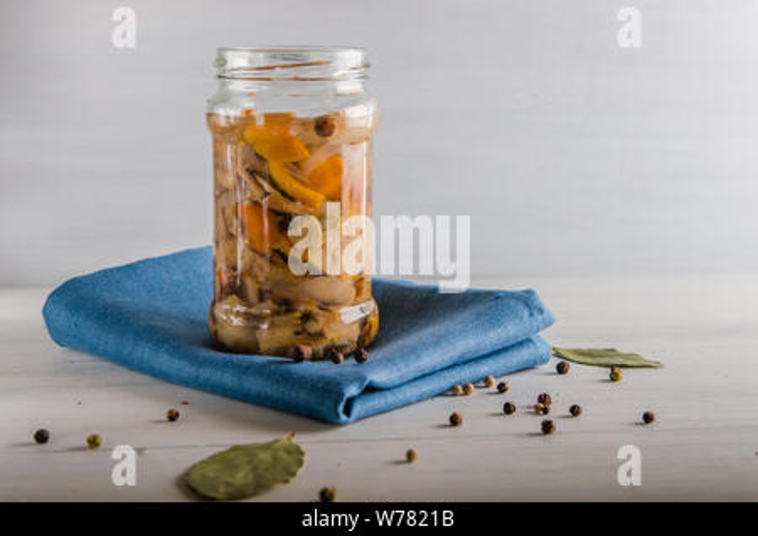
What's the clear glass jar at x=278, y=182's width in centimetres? about 6.7 cm
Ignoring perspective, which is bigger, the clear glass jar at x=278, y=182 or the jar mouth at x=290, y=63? the clear glass jar
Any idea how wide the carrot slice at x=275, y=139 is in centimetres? about 2.8 cm
